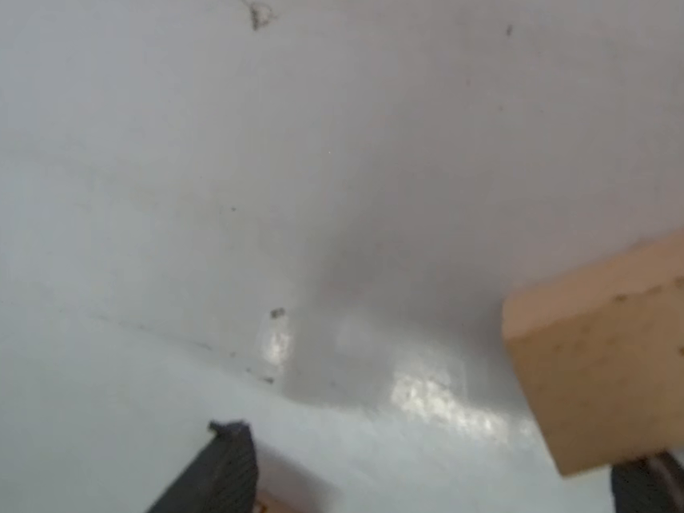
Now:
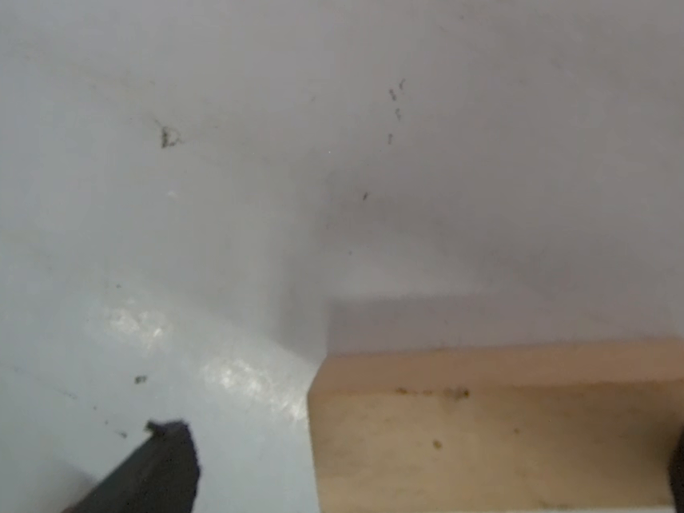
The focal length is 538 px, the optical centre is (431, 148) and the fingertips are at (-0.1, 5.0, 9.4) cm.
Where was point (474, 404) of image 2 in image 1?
out of view
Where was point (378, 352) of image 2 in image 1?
[568, 270]
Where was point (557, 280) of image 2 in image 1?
out of view
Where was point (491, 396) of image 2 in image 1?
out of view
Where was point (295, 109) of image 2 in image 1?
out of view
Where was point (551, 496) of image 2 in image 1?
out of view
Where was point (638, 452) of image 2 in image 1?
out of view
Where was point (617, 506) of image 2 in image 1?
out of view
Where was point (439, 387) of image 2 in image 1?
[666, 278]
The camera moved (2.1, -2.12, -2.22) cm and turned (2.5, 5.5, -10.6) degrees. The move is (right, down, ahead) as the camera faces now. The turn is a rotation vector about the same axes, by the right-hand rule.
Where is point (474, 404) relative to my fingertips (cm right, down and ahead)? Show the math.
Match in image 1: out of view, so can't triangulate
Estimated depth ≈ 10.2 cm
Right of the camera ≈ 0.8 cm
Down from the camera ≈ 4.6 cm
From the fingertips = (right, down, depth) - fingertips = (0.8, 4.6, 10.2) - (-0.1, 5.0, 9.4) = (0.9, -0.4, 0.8) cm
Would closing now pinch that exact spot? maybe
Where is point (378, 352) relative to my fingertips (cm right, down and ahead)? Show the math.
Match in image 1: (568, 270)
Lens distortion: small
With the camera's turn undone = (568, 270) rotated by (-2.5, -5.5, 10.6) degrees = (489, 311)
Disparity in x = 489 - 378 = 111 px
Pixels from centre = 489 - 431 = 58 px
Depth = (focal length * move right - pixels from centre * move ahead) / disparity = (538 * 2.1 - 58 * (-2.22)) / 111 = (1129.8 - (-128.76)) / 111 = 1258.56 / 111 = 11.3 cm
Right of the camera ≈ -1.1 cm
Down from the camera ≈ 4.1 cm
From the fingertips = (right, down, depth) - fingertips = (-1.1, 4.1, 11.3) - (-0.1, 5.0, 9.4) = (-1.0, -0.9, 1.9) cm
Would closing now pinch that exact spot? no
